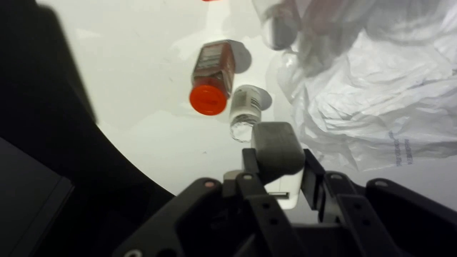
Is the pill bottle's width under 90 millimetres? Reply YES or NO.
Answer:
YES
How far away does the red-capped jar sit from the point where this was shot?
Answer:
301 millimetres
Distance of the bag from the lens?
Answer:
396 millimetres
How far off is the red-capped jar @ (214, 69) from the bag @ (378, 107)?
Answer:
263 millimetres
